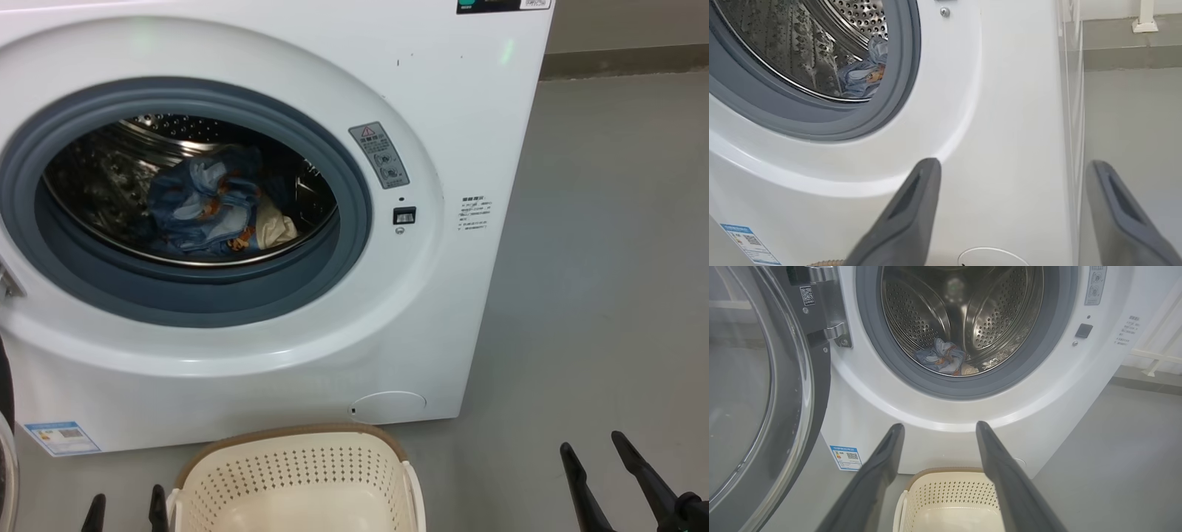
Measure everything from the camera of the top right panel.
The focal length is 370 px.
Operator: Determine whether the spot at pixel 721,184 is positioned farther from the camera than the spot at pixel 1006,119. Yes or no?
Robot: yes
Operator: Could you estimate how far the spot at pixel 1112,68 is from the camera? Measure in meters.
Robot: 0.971 m
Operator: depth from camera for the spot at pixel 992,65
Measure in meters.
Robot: 0.312 m
